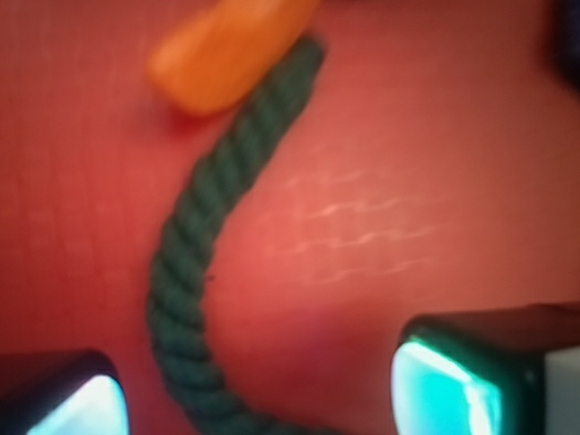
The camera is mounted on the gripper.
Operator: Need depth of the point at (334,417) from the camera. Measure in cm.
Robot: 8.2
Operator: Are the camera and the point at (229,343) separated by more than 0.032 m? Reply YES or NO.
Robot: YES
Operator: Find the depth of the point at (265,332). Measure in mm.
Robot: 81
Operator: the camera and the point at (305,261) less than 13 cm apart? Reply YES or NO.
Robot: YES
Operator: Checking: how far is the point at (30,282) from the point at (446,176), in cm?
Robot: 10.4
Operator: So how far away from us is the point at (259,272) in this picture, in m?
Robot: 0.083
